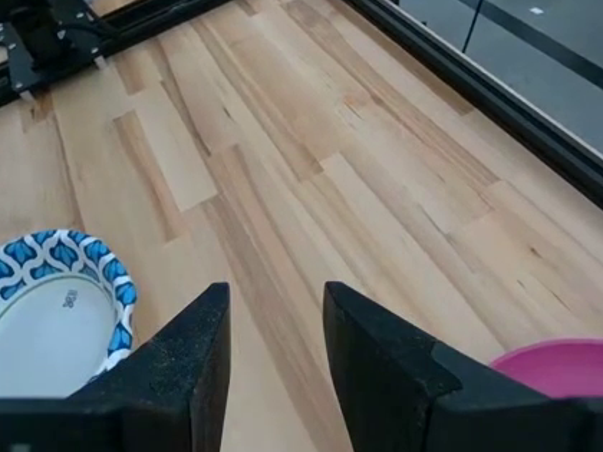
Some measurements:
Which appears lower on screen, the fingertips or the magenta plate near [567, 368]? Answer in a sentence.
The magenta plate near [567, 368] is lower in the photo.

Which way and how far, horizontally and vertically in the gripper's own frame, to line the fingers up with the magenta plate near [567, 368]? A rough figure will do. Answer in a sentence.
In the gripper frame, pointing the fingers straight at the magenta plate near [567, 368] calls for a shift of 19 cm right and 13 cm down.

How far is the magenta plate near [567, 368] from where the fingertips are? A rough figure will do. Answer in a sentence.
The magenta plate near [567, 368] is located 27 cm from the end effector's fingertips.

